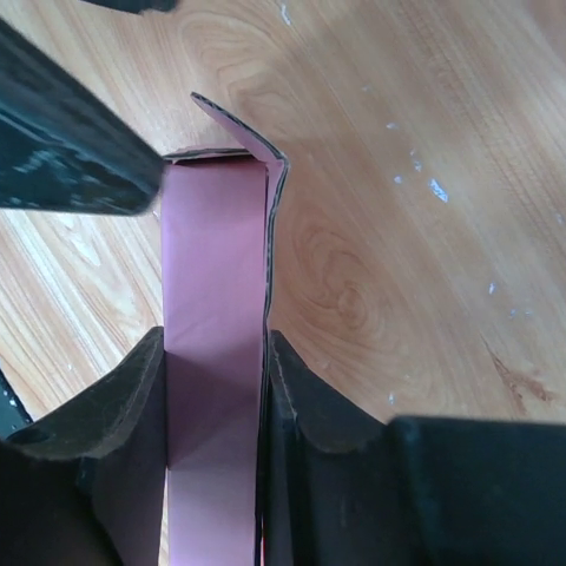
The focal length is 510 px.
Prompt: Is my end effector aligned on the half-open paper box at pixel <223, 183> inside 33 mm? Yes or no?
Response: no

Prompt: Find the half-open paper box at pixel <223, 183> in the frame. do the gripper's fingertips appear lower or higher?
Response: lower

